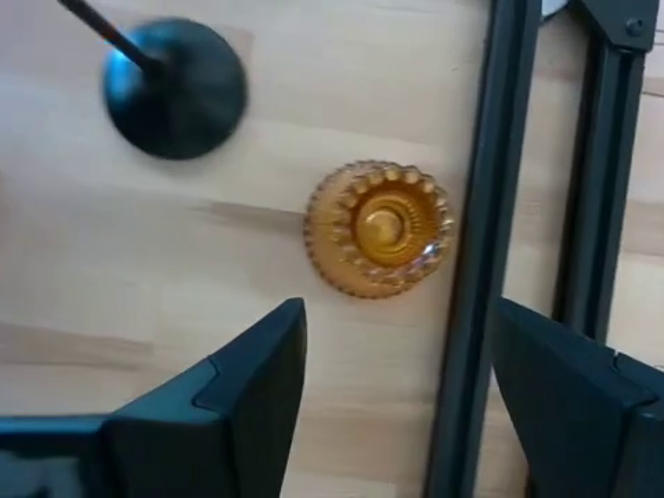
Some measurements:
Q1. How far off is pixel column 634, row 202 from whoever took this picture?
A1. 8.7 inches

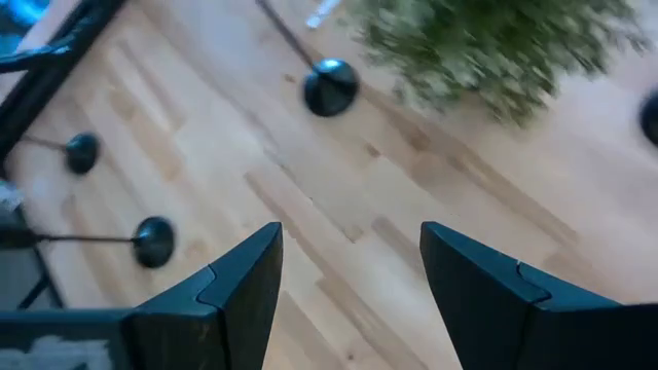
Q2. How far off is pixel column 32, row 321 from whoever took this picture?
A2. 1.3 inches

